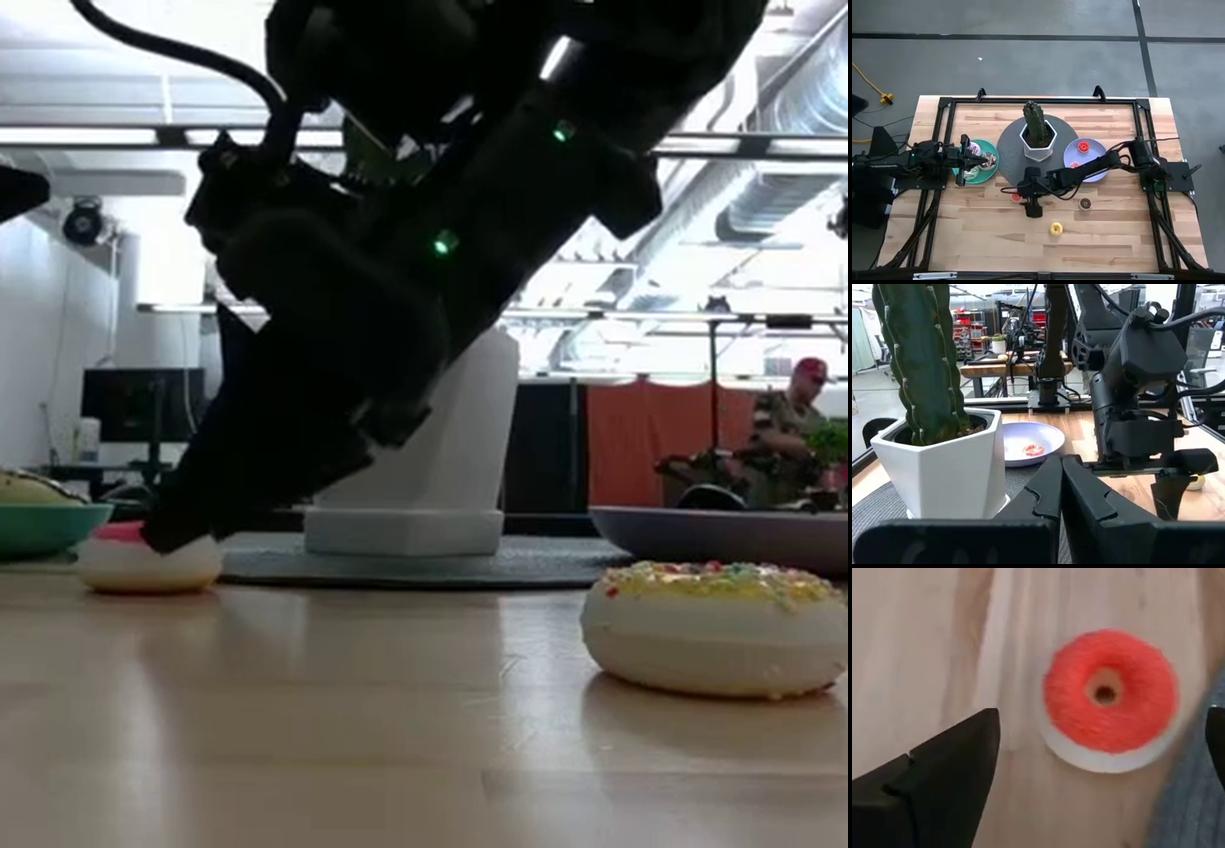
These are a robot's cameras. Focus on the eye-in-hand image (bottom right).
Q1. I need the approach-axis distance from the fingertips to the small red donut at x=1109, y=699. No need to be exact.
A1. Roughly 1cm.

